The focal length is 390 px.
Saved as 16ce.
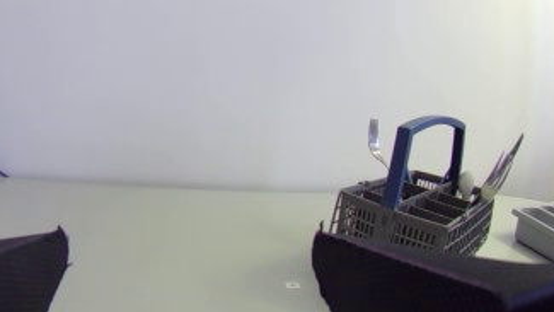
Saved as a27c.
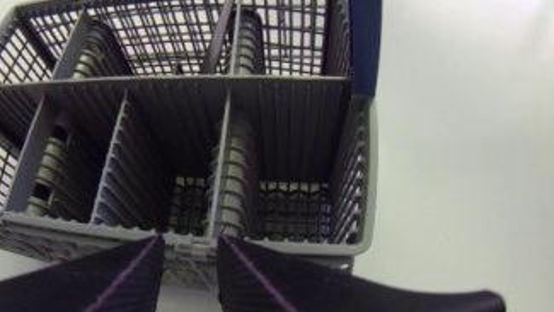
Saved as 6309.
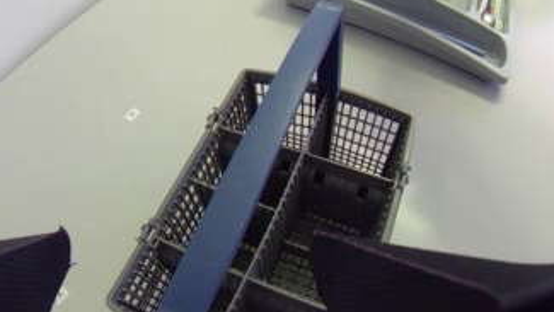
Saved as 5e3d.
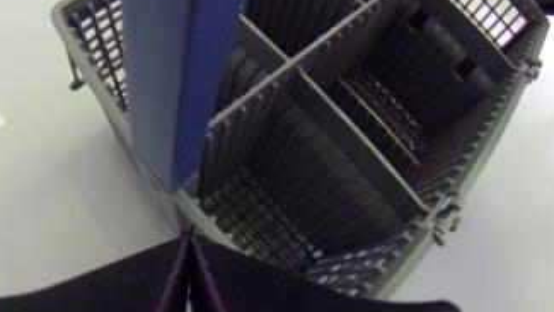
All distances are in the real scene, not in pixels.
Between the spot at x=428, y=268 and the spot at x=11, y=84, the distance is 315 mm.
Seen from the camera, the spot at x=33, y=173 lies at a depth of 205 mm.
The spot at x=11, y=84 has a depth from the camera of 219 mm.
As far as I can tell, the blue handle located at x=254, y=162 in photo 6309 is 157 mm from the camera.
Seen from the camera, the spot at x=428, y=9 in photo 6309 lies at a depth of 497 mm.
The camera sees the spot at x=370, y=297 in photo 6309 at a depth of 83 mm.
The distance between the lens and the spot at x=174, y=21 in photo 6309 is 547 mm.
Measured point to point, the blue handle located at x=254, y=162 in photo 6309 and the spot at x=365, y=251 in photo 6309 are 79 mm apart.
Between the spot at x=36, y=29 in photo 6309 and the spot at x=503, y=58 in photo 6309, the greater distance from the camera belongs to the spot at x=36, y=29 in photo 6309.
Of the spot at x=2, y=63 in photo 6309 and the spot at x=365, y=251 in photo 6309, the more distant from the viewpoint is the spot at x=2, y=63 in photo 6309.
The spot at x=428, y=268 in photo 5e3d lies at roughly 242 mm from the camera.
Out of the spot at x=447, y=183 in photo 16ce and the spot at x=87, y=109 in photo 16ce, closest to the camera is the spot at x=447, y=183 in photo 16ce.
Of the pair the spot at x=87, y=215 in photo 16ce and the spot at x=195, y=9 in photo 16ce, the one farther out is the spot at x=195, y=9 in photo 16ce.
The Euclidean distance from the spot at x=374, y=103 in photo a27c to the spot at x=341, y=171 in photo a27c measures 47 mm.
